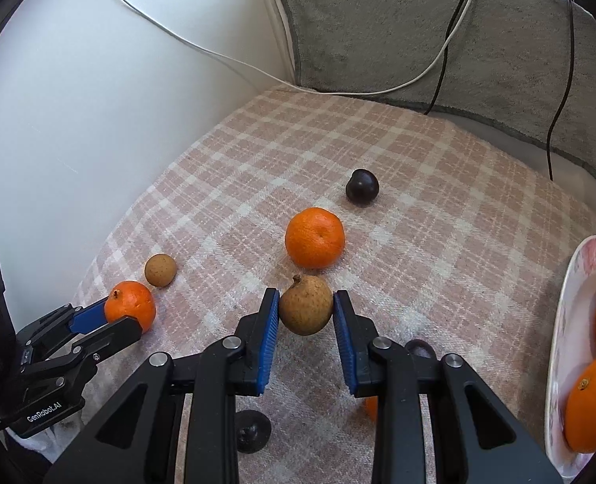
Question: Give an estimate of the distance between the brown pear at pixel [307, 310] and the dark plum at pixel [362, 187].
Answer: 0.099 meters

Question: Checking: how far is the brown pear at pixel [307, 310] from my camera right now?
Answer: 0.109 meters

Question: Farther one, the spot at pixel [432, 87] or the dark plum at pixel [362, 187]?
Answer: the spot at pixel [432, 87]

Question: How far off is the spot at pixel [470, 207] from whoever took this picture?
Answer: 0.150 meters

